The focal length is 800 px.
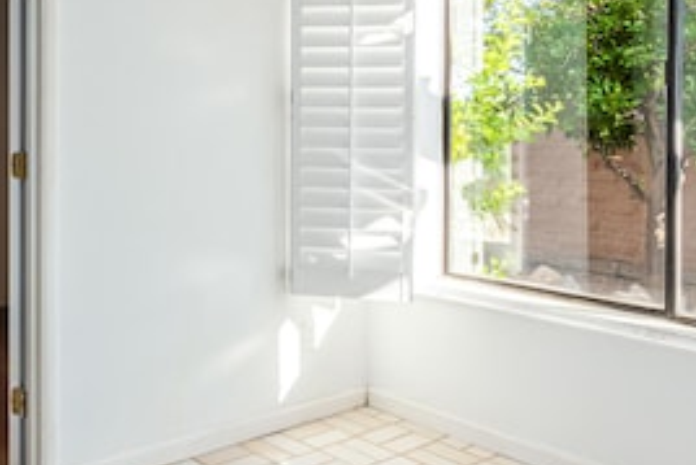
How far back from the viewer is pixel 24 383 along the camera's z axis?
260 cm

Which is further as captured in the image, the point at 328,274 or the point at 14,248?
the point at 328,274

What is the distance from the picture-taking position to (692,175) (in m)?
2.87

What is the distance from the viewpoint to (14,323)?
2600 mm

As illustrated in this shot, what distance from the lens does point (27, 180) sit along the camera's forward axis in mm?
2493

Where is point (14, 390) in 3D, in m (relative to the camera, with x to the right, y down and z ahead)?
(-1.12, 0.53, 2.63)

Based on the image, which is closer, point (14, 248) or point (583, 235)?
point (14, 248)

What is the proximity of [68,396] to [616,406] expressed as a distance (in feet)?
5.96

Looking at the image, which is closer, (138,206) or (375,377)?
(138,206)

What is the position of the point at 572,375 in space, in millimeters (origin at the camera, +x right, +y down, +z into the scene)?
(745, 472, 3053)

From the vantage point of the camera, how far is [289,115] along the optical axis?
3.19 metres

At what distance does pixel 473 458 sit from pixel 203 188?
1409mm

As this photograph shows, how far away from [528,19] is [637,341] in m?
1.23

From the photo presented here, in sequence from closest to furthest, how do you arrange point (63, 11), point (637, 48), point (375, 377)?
point (63, 11), point (637, 48), point (375, 377)

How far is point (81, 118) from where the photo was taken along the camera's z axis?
254 centimetres

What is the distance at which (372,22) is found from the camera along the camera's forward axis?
3086mm

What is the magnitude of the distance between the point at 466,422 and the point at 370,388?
1.64 ft

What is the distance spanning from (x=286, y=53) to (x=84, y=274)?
1.22 metres

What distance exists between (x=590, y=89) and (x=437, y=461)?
1.46 meters

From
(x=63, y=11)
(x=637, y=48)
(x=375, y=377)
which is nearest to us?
(x=63, y=11)

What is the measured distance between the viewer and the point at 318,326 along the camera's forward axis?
11.4 feet

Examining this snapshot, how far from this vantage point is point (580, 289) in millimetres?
3174

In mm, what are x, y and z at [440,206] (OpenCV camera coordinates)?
(369, -125, 3548)
